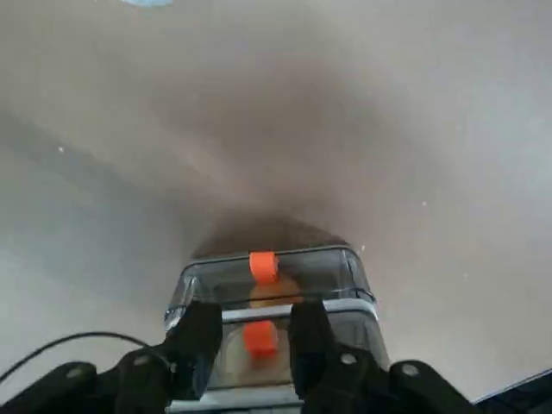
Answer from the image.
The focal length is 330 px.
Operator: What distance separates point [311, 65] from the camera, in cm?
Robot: About 17.0 cm
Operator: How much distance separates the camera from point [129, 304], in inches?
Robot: About 10.7 in
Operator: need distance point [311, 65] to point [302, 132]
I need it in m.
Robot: About 0.036 m
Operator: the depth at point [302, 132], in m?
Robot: About 0.190 m
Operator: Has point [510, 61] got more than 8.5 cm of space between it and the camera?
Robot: Yes
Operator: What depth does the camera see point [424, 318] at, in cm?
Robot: About 28.4 cm
